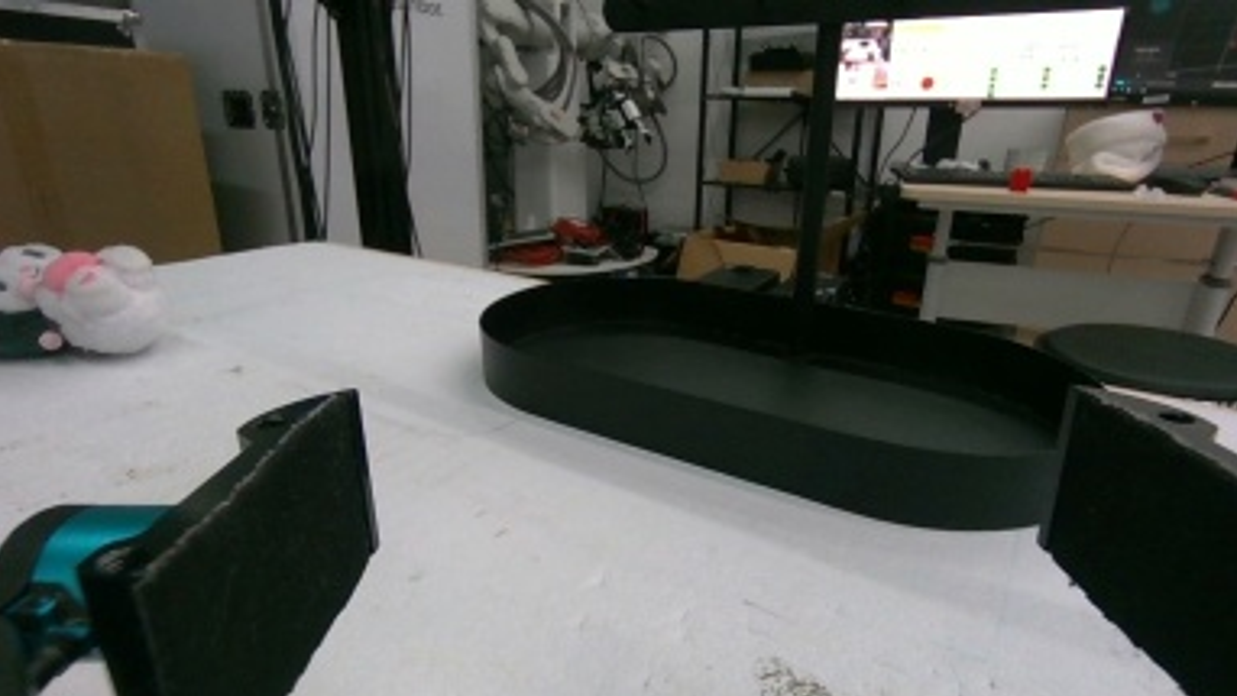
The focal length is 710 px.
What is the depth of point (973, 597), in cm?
20.9
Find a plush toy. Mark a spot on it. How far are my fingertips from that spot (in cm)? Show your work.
Where the fingertips would meet: at (688, 428), depth ≈ 11.2 cm
Plush toy: at (43, 299), depth ≈ 35.8 cm
Ahead = object depth − fingertip depth = 35.8 − 11.2 = 24.6 cm
Right of the fingertips ≈ -31.0 cm
Down from the fingertips ≈ -5.2 cm
Distance = √(ahead² + right² + down²) = √(24.6² + (-31.0)² + (-5.2)²) = 39.9 cm
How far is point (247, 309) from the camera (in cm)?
48.0
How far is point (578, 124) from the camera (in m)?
2.887
